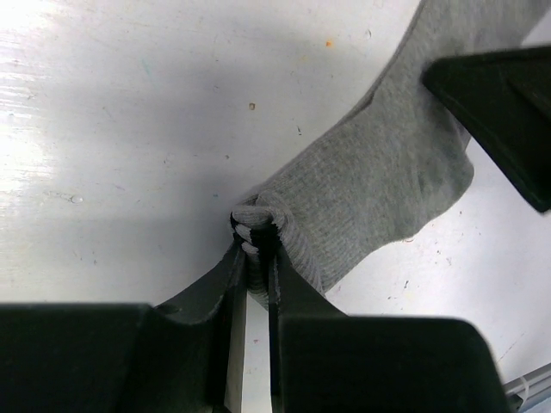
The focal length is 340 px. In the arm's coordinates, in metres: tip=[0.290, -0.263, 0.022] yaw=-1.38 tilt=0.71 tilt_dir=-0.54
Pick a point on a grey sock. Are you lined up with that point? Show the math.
Grey sock: pixel (391, 167)
Going straight down, the gripper lands at: (248, 237)
Error right in the image ~ 0.082 m
Error up in the image ~ 0.026 m
Image right, in the arm's axes = (cos(yaw), sin(yaw)) = (cos(-1.38), sin(-1.38)) = (0.190, -0.982)
Image up, in the arm's axes = (-sin(yaw), cos(yaw)) = (0.982, 0.190)
Move = error right * image right + error up * image up = 0.082 * (0.190, -0.982) + 0.026 * (0.982, 0.190) = (0.041, -0.076) m
Goal = tip + move = (0.290, -0.263) + (0.041, -0.076) = (0.331, -0.339) m
Distance to move = sqrt(0.041**2 + (-0.076)**2) = 0.086 m
Lined up (within 0.02 m)? 0.086 >= 0.02, so no
